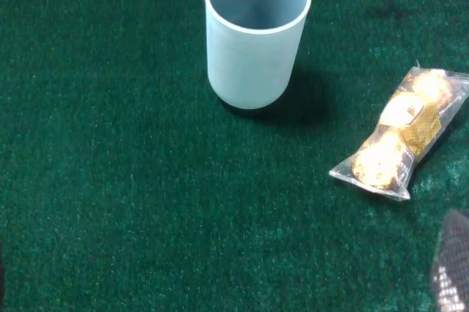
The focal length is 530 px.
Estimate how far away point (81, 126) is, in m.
0.42
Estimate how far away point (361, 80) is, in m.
0.45
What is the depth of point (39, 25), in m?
0.48
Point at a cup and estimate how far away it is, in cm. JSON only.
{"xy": [256, 30], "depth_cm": 34.1}
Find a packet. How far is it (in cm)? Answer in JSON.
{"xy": [398, 135], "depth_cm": 38.2}
